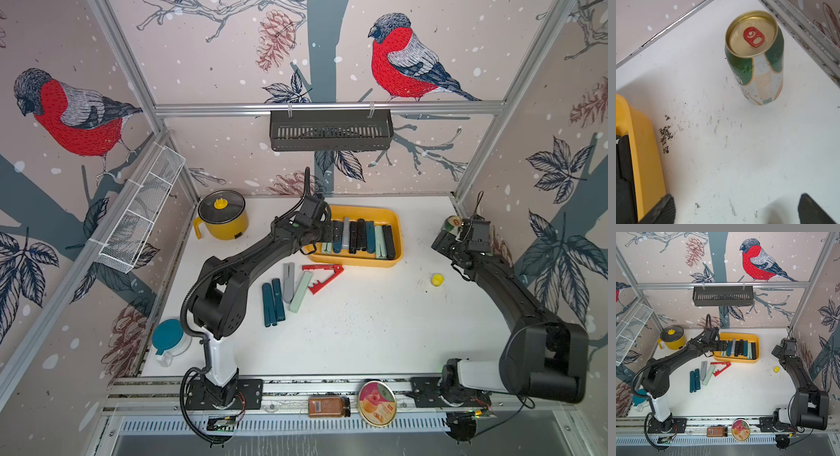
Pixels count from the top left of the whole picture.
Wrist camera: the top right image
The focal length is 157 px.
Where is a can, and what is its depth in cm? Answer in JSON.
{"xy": [756, 54], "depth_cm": 14.9}
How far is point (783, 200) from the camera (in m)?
0.210
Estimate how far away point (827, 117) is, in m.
0.226
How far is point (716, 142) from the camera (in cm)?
25.7
